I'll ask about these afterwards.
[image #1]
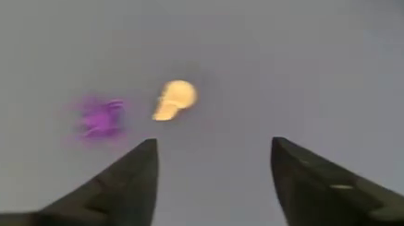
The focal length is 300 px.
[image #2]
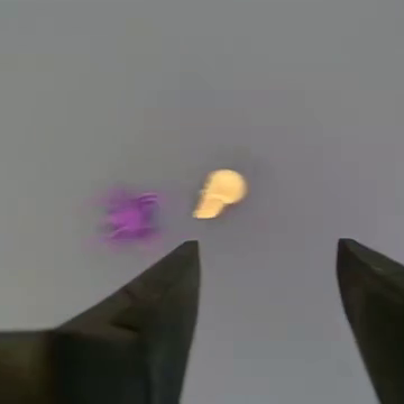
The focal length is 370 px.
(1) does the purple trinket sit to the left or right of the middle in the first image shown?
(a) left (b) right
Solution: a
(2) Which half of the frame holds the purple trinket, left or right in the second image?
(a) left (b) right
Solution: a
